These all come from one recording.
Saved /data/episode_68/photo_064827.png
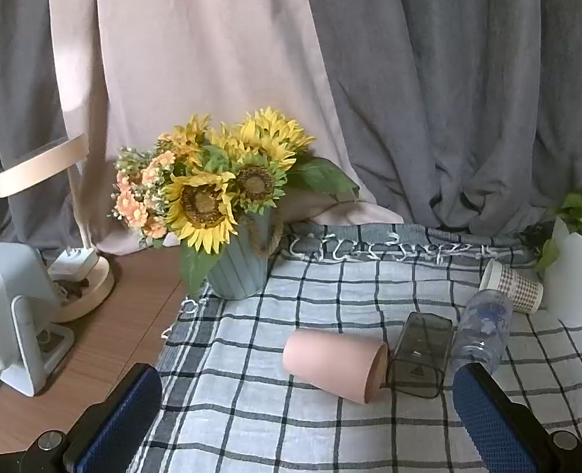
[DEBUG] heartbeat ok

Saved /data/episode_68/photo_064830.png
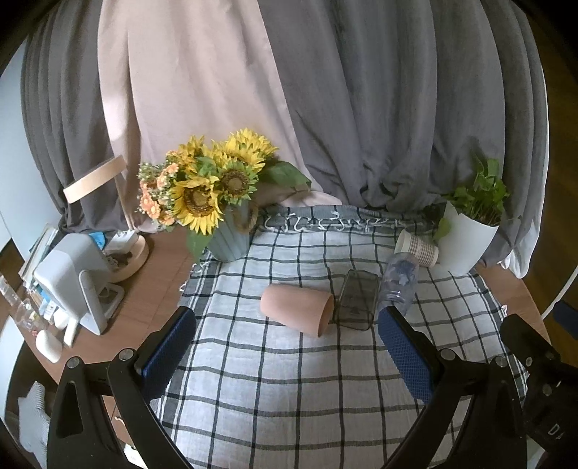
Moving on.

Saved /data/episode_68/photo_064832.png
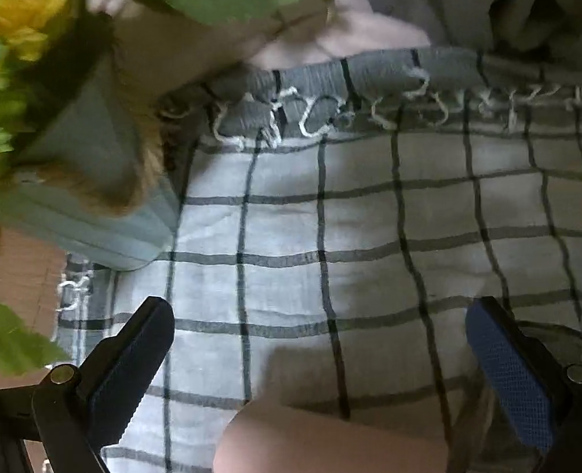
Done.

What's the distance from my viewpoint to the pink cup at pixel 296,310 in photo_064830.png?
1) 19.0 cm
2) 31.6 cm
2) 31.6 cm
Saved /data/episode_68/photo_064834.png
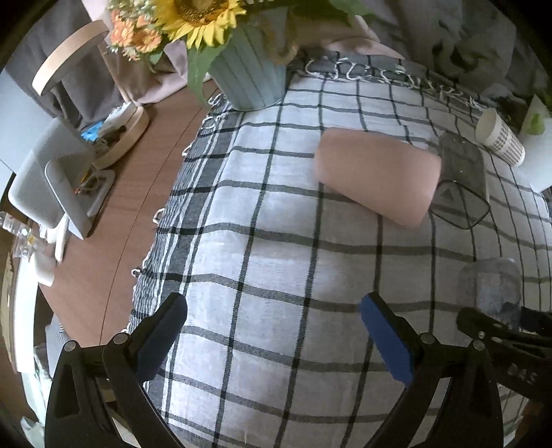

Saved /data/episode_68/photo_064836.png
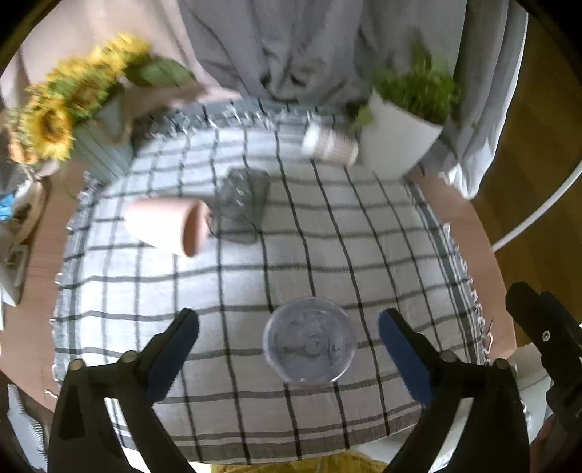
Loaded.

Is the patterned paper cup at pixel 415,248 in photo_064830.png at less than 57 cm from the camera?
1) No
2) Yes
2) Yes
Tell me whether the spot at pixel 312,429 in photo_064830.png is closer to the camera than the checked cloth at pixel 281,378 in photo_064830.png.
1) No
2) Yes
2) Yes
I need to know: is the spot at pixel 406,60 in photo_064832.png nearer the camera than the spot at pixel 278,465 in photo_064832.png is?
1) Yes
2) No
2) No
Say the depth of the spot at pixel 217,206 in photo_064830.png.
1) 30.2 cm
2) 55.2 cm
1) 30.2 cm
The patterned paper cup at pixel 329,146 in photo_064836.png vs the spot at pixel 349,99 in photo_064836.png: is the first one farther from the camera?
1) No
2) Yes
1) No
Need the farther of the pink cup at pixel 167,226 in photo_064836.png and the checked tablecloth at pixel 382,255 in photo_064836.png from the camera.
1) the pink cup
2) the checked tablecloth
2) the checked tablecloth
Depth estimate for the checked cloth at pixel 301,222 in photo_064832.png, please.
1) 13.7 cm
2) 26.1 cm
2) 26.1 cm
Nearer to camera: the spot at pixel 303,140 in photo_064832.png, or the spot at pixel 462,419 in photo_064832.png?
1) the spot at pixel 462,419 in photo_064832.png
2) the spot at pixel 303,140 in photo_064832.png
1) the spot at pixel 462,419 in photo_064832.png
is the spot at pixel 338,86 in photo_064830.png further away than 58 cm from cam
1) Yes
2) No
2) No
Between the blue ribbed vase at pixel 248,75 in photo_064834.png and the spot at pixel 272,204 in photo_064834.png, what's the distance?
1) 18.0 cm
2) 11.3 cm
1) 18.0 cm
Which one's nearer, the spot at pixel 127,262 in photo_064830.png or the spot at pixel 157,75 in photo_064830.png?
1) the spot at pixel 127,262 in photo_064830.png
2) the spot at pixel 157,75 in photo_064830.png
2) the spot at pixel 157,75 in photo_064830.png
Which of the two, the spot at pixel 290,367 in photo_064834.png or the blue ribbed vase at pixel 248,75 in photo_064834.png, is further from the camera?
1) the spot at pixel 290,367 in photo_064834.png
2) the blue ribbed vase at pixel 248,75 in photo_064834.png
2) the blue ribbed vase at pixel 248,75 in photo_064834.png
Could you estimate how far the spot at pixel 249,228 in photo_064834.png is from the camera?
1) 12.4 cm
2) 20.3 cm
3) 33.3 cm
2) 20.3 cm
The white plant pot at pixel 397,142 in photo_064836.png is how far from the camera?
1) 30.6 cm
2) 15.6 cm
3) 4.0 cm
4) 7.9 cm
1) 30.6 cm
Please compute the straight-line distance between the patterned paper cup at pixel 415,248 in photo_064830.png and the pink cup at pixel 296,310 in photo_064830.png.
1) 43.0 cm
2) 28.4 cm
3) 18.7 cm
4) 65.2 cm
2) 28.4 cm
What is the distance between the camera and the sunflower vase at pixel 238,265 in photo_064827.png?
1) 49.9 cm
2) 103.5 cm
1) 49.9 cm
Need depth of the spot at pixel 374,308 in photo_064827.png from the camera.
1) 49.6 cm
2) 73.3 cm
1) 49.6 cm
